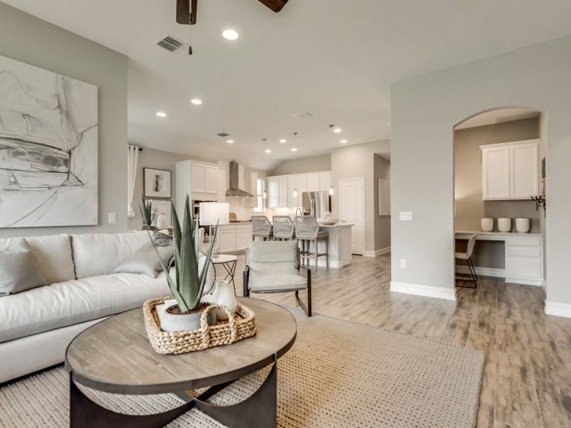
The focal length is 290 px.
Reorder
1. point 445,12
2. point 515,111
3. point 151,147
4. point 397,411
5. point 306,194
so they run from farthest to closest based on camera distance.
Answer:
point 306,194 → point 151,147 → point 515,111 → point 445,12 → point 397,411

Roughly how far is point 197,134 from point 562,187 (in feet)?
20.3

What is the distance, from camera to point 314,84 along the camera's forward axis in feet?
13.4

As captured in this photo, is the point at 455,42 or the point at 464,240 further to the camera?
the point at 464,240

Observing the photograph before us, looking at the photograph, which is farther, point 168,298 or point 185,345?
point 168,298

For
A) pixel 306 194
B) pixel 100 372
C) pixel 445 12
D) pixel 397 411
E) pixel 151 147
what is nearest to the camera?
pixel 100 372

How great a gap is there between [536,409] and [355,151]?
6.61m

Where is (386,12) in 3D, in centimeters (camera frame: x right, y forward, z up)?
(90, 264, 180)

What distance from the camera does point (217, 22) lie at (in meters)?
2.75

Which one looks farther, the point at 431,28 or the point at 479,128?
the point at 479,128

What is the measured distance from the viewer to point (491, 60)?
336 centimetres

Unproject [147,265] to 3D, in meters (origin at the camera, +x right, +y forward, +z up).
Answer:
(-1.26, 2.63, -0.47)

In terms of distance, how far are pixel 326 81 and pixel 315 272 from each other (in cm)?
317

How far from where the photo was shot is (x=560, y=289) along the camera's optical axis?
298 centimetres

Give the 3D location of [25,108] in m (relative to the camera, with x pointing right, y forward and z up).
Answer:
(-2.36, 2.64, 0.95)

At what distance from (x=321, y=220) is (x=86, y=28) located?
4.64 meters

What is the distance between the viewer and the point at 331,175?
26.8ft

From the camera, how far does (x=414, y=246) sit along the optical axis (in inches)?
150

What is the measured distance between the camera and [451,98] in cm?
360

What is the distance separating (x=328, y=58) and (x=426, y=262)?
2.79 meters

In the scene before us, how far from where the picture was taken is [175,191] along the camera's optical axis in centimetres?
726

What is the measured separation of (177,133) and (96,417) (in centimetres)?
606

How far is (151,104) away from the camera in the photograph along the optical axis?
15.7 feet
